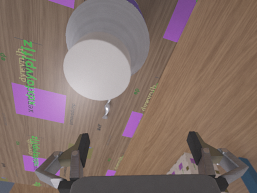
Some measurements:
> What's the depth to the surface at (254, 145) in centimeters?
164.8 cm.
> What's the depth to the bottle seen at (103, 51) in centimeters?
6.5 cm.
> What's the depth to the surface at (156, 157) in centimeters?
178.8 cm.
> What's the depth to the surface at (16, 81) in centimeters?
22.7 cm.
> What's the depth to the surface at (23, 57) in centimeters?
20.6 cm.
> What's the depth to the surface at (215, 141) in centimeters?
161.4 cm.
